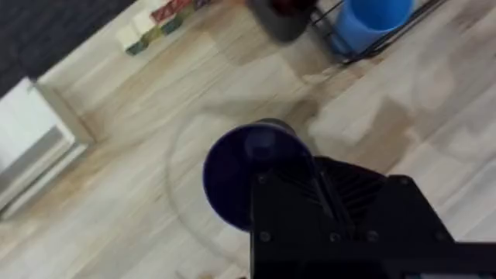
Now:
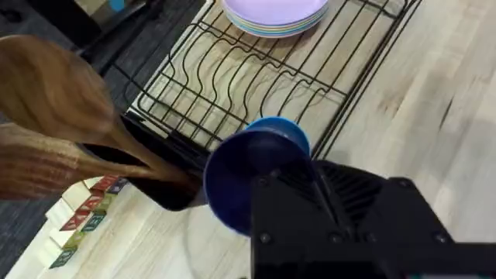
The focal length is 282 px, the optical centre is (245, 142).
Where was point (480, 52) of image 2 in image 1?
out of view
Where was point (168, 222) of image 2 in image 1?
[237, 50]
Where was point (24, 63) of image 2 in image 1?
out of view
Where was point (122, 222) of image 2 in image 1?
[194, 37]
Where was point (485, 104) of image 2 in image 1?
out of view
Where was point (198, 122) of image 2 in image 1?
out of view
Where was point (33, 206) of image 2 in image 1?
[45, 36]
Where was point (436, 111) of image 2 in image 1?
out of view
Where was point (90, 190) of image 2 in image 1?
out of view
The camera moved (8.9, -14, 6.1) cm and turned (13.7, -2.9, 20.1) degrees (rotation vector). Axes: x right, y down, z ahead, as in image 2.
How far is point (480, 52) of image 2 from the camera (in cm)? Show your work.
In image 1: out of view, so can't triangulate
Depth ≈ 41.5 cm
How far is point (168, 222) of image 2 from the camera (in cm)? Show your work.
In image 1: (237, 50)
Lens distortion: small
Without the rotation = (237, 50) rotated by (-13.7, 2.9, -20.1) degrees = (233, 125)
Parallax in y = 125 − 222 = -97 px
Pixels from centre = 125 − 142 = -17 px
Depth = (focal length × move down − pixels from centre × move ahead) ÷ parallax = (282 × (-14) − (-17) × 6.1) ÷ (-97) = (-3948 − (-103.7)) ÷ (-97) = -3844.3 ÷ (-97) = 39.6 cm
